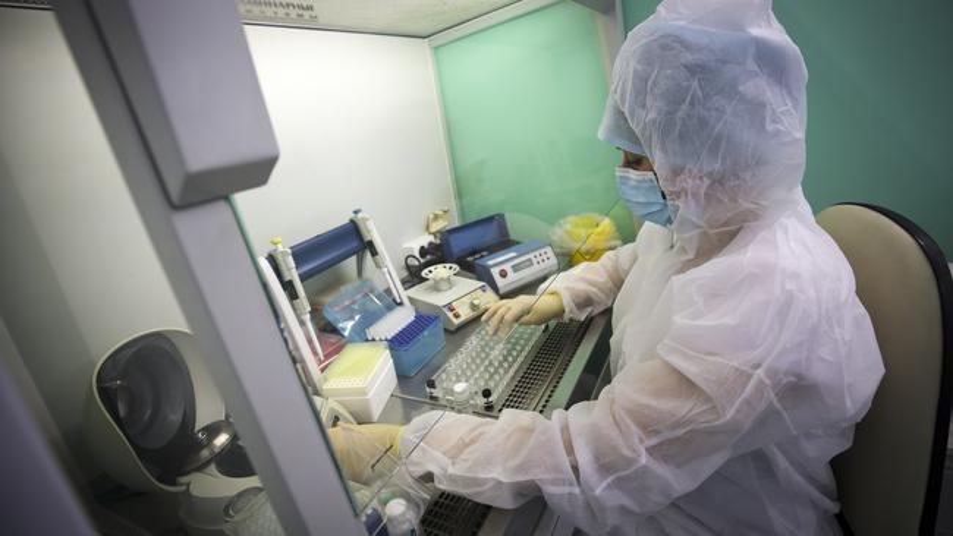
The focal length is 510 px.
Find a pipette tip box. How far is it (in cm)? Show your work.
Location: (361, 380)
Opposite edges: (355, 419), (370, 343)
Size in pixels = √((370 - 355)² + (419 - 343)²) = 77 px
Actual size ≈ 11.5 cm
Distance = focal length × actual size / size in pixels = 510 × 11.5 / 77 = 76.2 cm
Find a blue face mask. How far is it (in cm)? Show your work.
Location: (644, 195)
Opposite edges: (617, 167), (670, 224)
Size in pixels = √((670 - 617)² + (224 - 167)²) = 78 px
Actual size ≈ 11.2 cm
Distance = focal length × actual size / size in pixels = 510 × 11.2 / 78 = 73.2 cm
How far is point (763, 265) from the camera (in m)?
0.587
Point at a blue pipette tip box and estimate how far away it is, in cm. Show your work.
Location: (417, 344)
Opposite edges: (396, 371), (437, 318)
Size in pixels = √((437 - 396)² + (371 - 318)²) = 67 px
Actual size ≈ 11.4 cm
Distance = focal length × actual size / size in pixels = 510 × 11.4 / 67 = 86.8 cm
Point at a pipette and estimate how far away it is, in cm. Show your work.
Location: (295, 293)
Opposite edges: (274, 237), (321, 362)
Size in pixels = √((321 - 274)² + (362 - 237)²) = 134 px
Actual size ≈ 21.8 cm
Distance = focal length × actual size / size in pixels = 510 × 21.8 / 134 = 83.0 cm
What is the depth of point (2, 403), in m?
0.310
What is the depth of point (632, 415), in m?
0.583
